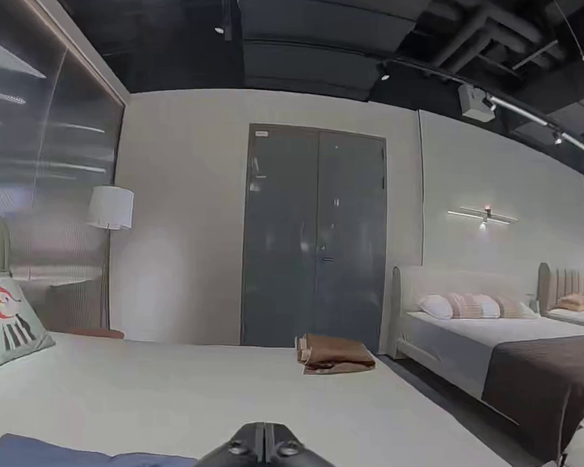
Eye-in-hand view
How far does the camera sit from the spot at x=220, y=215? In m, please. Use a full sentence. Looking through the camera, the spot at x=220, y=215 is about 2.93 metres away.
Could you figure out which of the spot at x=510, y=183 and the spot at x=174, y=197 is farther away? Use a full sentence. Comparing how far the spot at x=510, y=183 and the spot at x=174, y=197 are from the camera, the farther is the spot at x=510, y=183.
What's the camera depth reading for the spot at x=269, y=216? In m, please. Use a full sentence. The spot at x=269, y=216 has a depth from the camera of 3.00 metres.
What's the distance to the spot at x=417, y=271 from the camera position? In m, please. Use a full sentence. The spot at x=417, y=271 appears at a camera distance of 2.93 metres.
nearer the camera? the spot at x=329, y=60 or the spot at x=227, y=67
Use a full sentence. Weighing the spot at x=329, y=60 against the spot at x=227, y=67 for camera distance, the nearer is the spot at x=329, y=60.
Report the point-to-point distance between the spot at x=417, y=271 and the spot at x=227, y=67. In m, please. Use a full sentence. Measured point to point, the spot at x=417, y=271 and the spot at x=227, y=67 are 2.97 metres apart.
